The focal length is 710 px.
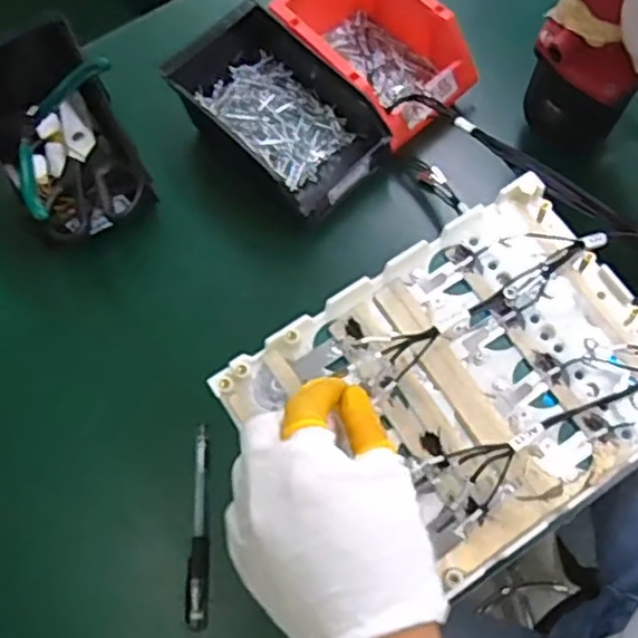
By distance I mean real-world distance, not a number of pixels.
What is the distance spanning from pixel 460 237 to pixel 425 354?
8.2 centimetres

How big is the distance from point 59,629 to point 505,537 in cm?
35.7

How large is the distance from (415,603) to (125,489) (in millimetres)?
343

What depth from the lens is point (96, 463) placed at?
1.936 feet

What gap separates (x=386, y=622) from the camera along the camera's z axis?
0.294m

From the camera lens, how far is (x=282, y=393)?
41.9 centimetres

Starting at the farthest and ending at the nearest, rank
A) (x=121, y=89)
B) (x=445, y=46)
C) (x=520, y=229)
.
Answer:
(x=121, y=89) → (x=445, y=46) → (x=520, y=229)

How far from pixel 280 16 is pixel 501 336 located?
0.366 m

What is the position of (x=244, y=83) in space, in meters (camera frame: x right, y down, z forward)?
(-0.063, -0.212, 0.648)

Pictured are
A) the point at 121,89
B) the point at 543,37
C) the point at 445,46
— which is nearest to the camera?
the point at 543,37

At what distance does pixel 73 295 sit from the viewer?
626 millimetres

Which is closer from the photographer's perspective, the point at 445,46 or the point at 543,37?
the point at 543,37

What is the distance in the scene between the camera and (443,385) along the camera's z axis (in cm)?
40.6

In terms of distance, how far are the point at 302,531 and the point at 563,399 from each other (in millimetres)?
178

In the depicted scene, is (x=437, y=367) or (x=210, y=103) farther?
(x=210, y=103)

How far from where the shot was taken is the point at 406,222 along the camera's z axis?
61.7 centimetres

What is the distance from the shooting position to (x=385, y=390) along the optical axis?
16.08 inches

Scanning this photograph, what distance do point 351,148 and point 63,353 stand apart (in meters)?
0.302

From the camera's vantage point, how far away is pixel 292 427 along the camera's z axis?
0.335 m

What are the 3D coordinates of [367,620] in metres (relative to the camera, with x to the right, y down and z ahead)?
(0.022, 0.128, 0.297)

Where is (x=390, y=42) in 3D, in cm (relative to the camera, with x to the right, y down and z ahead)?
(7.1, -26.2, 67.0)

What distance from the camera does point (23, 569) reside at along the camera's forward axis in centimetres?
56.1

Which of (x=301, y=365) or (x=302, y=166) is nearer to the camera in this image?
(x=301, y=365)
